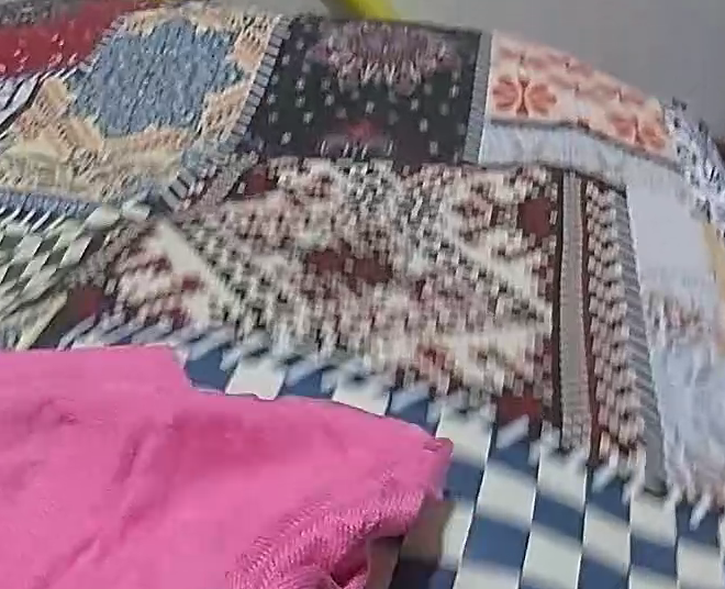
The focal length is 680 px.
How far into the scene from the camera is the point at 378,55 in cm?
45.1

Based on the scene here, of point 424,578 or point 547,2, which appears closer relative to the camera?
point 424,578

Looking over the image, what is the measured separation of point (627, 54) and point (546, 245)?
107.5 cm

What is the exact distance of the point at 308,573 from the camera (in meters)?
0.110

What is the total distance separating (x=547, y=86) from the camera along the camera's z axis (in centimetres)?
42.6

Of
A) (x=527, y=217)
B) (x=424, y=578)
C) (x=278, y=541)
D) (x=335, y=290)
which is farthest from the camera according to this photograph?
(x=527, y=217)

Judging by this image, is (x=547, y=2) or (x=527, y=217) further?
(x=547, y=2)

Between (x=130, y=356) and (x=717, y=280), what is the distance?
0.268 metres

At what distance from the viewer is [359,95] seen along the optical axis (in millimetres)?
430

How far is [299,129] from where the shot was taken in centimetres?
41.3

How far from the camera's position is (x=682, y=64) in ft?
3.852

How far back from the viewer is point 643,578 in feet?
0.495

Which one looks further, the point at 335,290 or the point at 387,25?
the point at 387,25

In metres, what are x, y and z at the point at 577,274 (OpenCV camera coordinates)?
(0.095, -0.012, 0.293)

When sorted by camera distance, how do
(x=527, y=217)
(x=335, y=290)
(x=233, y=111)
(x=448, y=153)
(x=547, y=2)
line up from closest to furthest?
1. (x=335, y=290)
2. (x=527, y=217)
3. (x=448, y=153)
4. (x=233, y=111)
5. (x=547, y=2)

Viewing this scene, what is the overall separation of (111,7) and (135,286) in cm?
42.4

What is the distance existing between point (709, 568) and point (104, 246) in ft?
0.833

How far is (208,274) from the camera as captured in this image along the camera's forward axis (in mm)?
241

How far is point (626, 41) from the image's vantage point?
46.01 inches

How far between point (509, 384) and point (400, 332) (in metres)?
0.040

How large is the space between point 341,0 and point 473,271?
103.5cm

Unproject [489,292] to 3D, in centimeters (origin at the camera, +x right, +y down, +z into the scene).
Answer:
(5.2, -0.2, 27.8)

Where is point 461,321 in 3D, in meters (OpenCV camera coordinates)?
(0.037, 0.009, 0.250)
